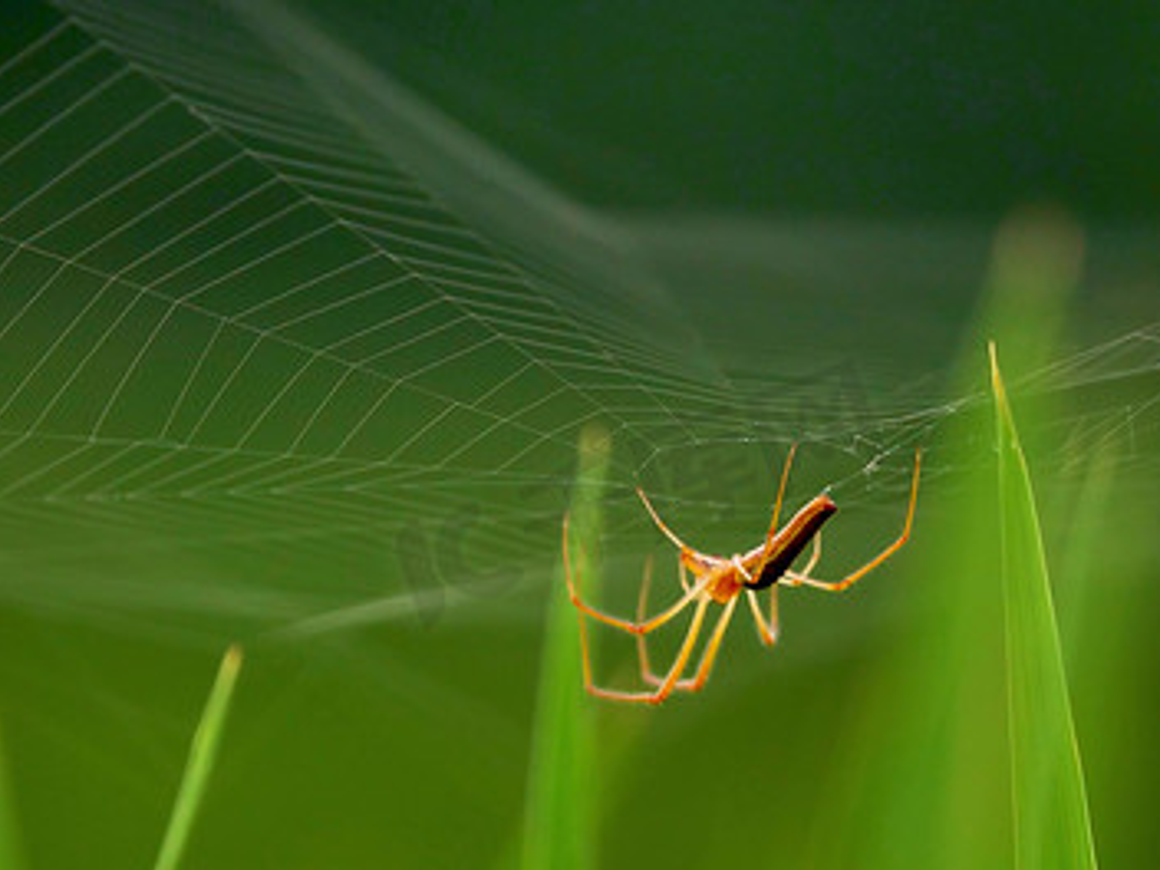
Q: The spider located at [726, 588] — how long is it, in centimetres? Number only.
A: 2.9
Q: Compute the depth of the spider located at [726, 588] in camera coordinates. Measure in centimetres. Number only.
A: 20.2
